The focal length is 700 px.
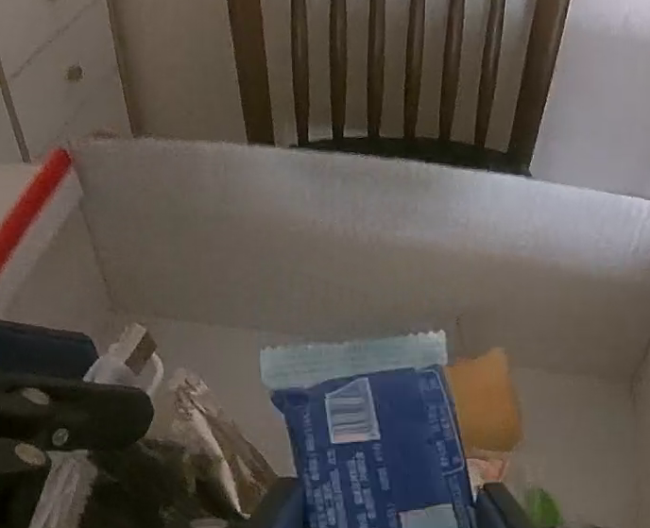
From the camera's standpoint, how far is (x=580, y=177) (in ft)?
3.580

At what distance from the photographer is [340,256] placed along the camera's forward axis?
0.306m

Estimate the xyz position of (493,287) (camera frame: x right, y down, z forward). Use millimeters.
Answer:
(73, 10, 299)

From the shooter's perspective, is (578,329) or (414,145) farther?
(414,145)

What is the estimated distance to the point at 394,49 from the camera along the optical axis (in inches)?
38.14

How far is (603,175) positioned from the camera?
107.9 centimetres

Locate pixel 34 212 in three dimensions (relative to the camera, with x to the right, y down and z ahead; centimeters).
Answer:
(-12.0, -2.3, 27.2)

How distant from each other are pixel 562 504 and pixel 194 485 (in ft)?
0.516

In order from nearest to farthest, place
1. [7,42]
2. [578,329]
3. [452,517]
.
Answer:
1. [452,517]
2. [578,329]
3. [7,42]

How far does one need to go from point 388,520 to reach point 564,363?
210 mm

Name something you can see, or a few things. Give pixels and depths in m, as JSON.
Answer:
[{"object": "open cardboard box", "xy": [373, 245], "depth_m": 0.298}, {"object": "blue snack packet", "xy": [378, 481], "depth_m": 0.143}]

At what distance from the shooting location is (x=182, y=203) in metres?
0.304

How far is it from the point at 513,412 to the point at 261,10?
2.550 ft

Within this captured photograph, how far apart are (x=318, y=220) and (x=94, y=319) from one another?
0.423 feet

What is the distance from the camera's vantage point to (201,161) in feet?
0.941

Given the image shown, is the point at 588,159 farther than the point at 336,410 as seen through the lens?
Yes

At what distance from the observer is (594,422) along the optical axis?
306 mm

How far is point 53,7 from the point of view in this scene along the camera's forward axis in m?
0.877
